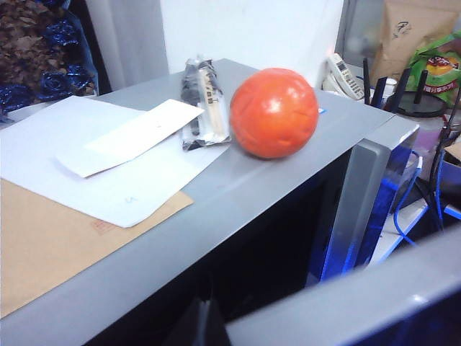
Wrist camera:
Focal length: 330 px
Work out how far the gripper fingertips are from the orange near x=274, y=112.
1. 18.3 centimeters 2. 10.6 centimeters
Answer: 1
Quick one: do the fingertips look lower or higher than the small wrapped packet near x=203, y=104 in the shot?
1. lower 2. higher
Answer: 1
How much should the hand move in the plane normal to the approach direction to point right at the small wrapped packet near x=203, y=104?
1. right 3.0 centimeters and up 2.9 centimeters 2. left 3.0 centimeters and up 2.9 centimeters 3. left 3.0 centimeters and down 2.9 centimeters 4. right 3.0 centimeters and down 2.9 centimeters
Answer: 3
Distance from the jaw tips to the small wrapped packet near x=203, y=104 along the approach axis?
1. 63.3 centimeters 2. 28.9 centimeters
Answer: 2
